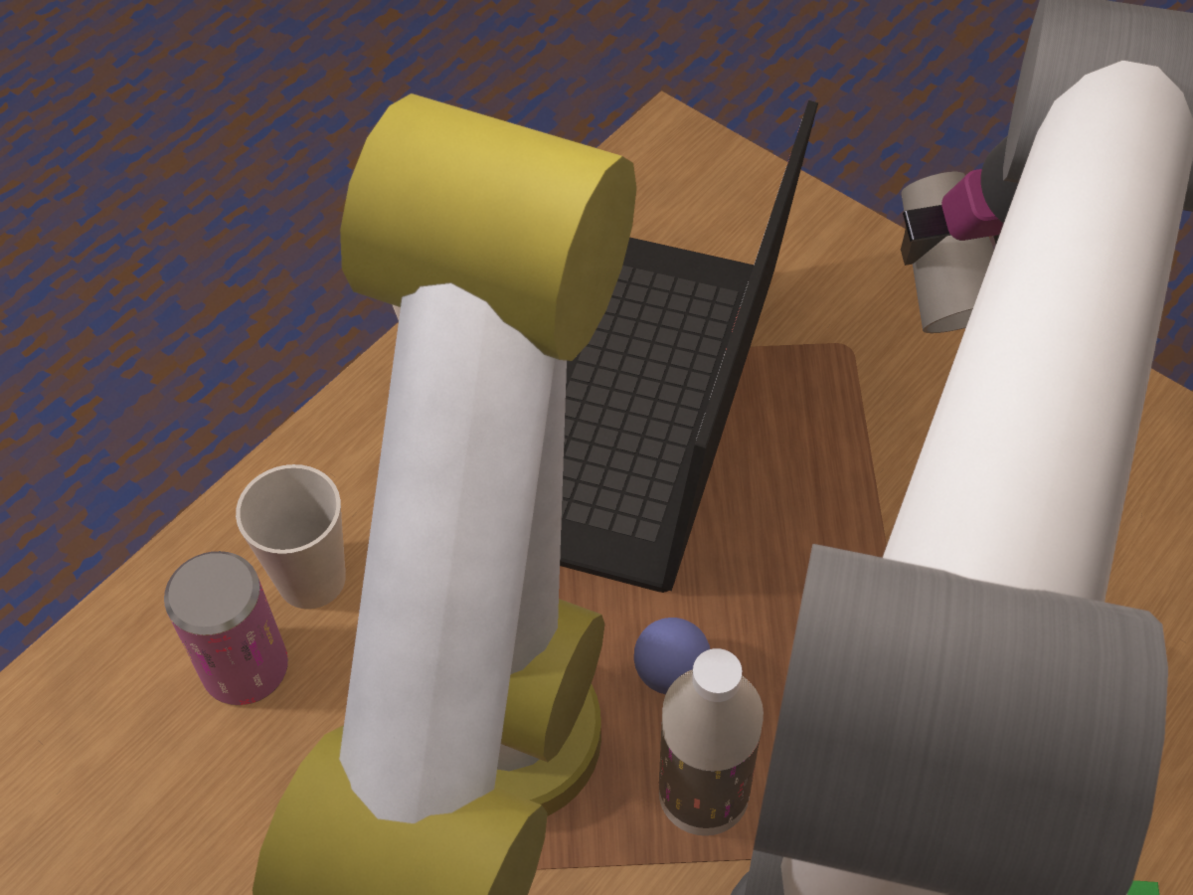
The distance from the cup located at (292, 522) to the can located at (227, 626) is 6.0 inches.
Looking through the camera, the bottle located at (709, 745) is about 39.6 inches away.
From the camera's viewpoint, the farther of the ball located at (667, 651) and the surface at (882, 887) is the ball located at (667, 651).
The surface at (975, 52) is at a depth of 103.8 inches.
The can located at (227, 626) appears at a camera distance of 42.9 inches.
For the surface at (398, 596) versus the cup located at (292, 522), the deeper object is the cup located at (292, 522).
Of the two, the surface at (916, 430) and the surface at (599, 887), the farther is the surface at (916, 430).
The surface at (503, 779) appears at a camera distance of 43.8 inches.
